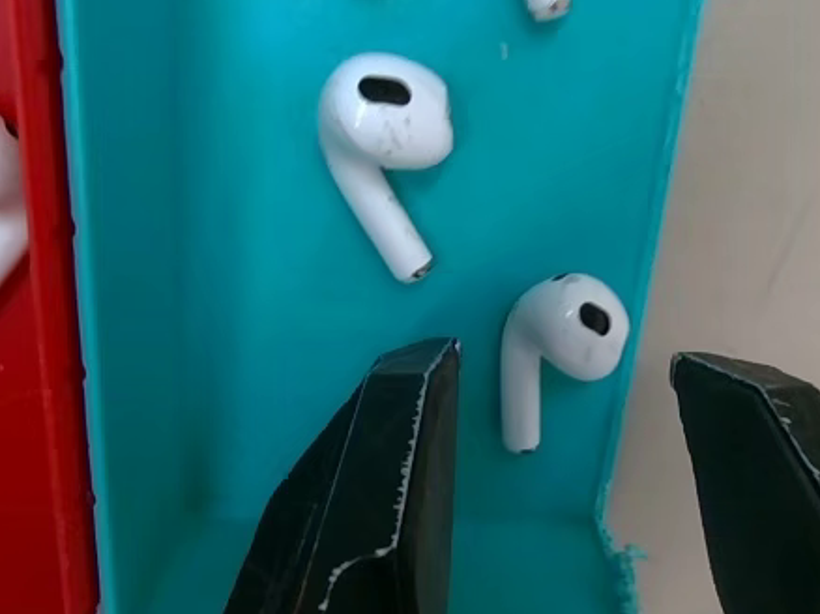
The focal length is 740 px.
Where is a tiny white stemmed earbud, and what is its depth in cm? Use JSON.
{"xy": [562, 349], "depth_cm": 10.7}
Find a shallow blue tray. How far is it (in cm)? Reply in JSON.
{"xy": [212, 440], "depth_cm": 11.5}
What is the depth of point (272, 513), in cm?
6.7
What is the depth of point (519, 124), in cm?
10.7
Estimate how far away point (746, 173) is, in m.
0.11
